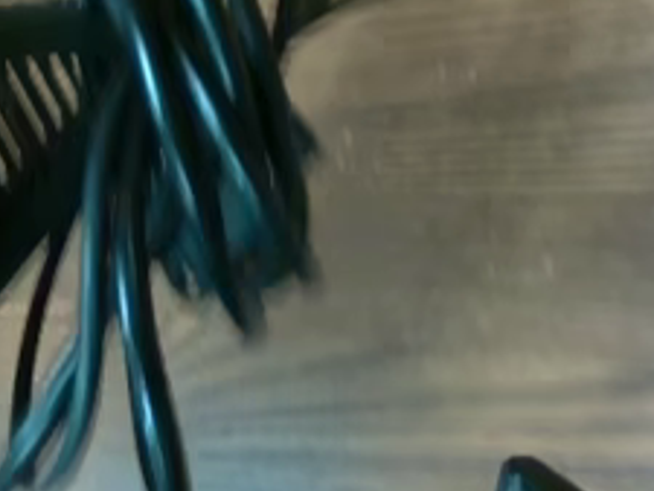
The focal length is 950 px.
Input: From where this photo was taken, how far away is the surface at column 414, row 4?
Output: 342 millimetres
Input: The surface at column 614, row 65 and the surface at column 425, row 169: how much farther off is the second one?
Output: 58 millimetres
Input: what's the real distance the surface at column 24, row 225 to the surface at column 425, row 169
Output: 188 millimetres
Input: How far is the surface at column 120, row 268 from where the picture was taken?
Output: 163 millimetres
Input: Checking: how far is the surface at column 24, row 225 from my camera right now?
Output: 189 millimetres
